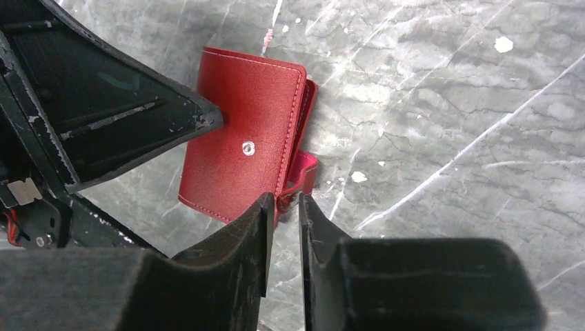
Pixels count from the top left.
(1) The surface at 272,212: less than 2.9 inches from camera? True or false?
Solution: False.
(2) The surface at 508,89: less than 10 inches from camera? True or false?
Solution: True.
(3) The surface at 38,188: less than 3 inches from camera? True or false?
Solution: False.
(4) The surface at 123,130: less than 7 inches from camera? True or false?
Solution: True.
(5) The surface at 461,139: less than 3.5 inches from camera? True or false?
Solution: False.
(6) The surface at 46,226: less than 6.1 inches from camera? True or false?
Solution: False.
